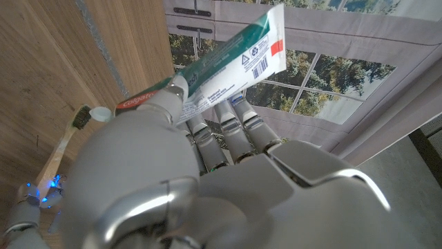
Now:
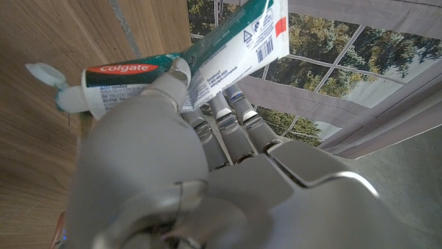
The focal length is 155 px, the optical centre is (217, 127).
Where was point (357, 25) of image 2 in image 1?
[314, 54]
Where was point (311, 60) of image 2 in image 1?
[282, 84]
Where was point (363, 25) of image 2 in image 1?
[318, 53]
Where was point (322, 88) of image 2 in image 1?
[296, 109]
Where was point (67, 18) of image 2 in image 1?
[47, 45]
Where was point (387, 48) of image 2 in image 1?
[341, 71]
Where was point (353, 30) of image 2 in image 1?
[312, 57]
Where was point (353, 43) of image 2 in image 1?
[314, 68]
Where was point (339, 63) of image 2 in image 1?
[306, 85]
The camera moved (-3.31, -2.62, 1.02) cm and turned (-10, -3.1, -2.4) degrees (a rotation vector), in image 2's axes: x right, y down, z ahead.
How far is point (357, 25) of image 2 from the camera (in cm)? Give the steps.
In image 1: (314, 54)
Lens distortion: small, but non-square pixels can throw off triangulation
Depth by eye ≈ 38.4 cm
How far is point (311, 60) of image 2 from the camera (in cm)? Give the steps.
In image 1: (282, 84)
Lens distortion: small, but non-square pixels can throw off triangulation
Depth by eye ≈ 49.2 cm
